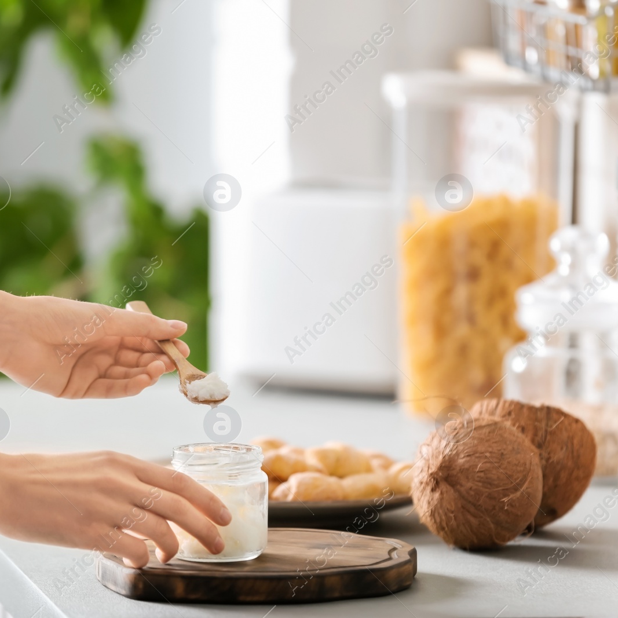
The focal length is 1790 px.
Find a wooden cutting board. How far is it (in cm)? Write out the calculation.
Position in the image: (275, 570)
Opposite edges: (100, 581), (414, 562)
Size in pixels = √((414 − 100)² + (581 − 562)²) = 315 px
True size ≈ 22.2 cm
Depth = focal length × true size / size in pixels = 1790 × 22.2 / 315 = 126.2 cm
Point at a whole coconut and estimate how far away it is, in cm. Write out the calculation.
Position in the image: (477, 485)
Opposite edges: (414, 504), (540, 466)
Size in pixels = √((540 − 414)² + (504 − 466)²) = 132 px
True size ≈ 9.9 cm
Depth = focal length × true size / size in pixels = 1790 × 9.9 / 132 = 134.2 cm
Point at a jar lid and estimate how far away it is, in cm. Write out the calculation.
Position in the image: (571, 286)
Opposite edges: (531, 333), (604, 233)
Size in pixels = √((604 − 531)² + (333 − 233)²) = 124 px
True size ≈ 12.1 cm
Depth = focal length × true size / size in pixels = 1790 × 12.1 / 124 = 174.7 cm
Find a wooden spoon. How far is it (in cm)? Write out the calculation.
Position in the image: (176, 358)
Opposite edges: (134, 300), (210, 404)
Size in pixels = √((210 − 134)² + (404 − 300)²) = 129 px
True size ≈ 9.8 cm
Depth = focal length × true size / size in pixels = 1790 × 9.8 / 129 = 136.0 cm
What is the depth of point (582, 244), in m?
1.76
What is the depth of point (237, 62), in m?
2.22
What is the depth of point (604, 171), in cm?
193.9
